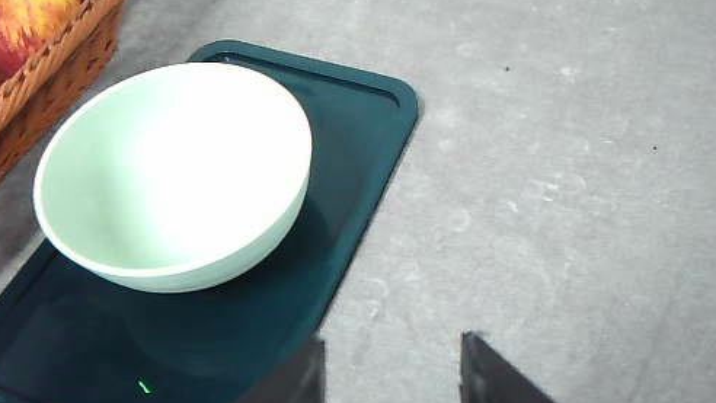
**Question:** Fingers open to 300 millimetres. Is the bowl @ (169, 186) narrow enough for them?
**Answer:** yes

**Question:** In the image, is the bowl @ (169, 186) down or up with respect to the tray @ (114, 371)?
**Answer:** up

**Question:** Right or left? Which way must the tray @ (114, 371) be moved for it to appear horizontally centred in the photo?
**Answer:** right

